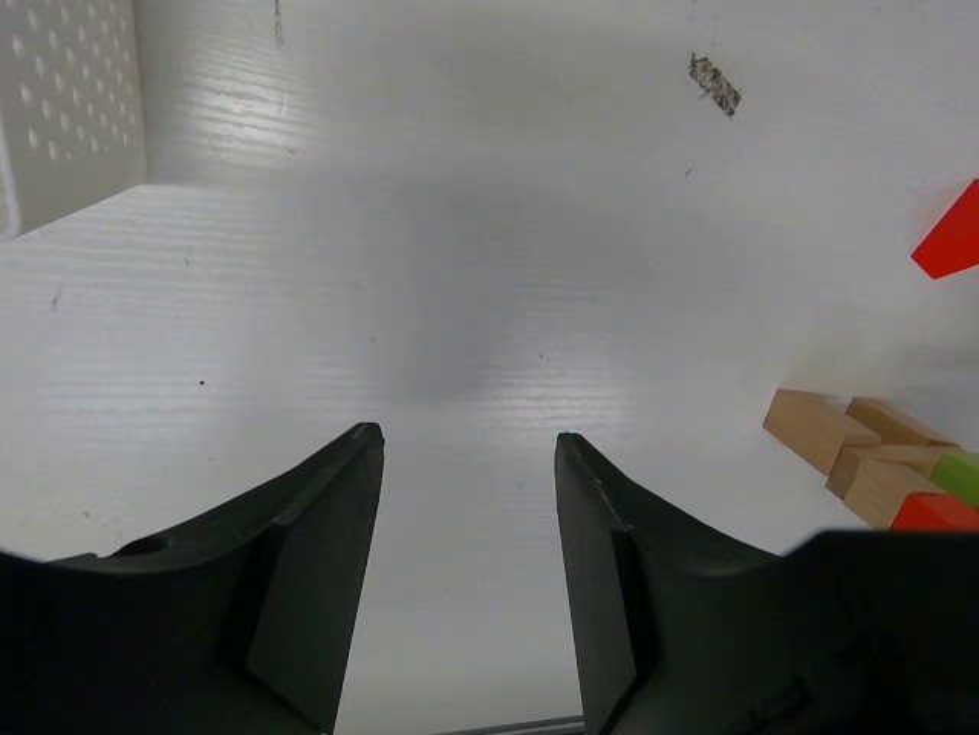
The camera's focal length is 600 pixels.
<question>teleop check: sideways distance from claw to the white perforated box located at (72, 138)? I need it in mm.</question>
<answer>It comes to 101 mm left.</answer>
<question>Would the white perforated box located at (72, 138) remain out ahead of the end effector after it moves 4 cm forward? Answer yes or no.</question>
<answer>yes</answer>
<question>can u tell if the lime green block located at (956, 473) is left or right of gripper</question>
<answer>Right, no doubt.</answer>
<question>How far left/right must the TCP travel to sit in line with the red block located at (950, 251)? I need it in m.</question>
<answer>0.241 m right, roughly.</answer>
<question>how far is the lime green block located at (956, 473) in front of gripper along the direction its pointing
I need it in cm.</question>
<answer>The lime green block located at (956, 473): 6.2 cm.</answer>
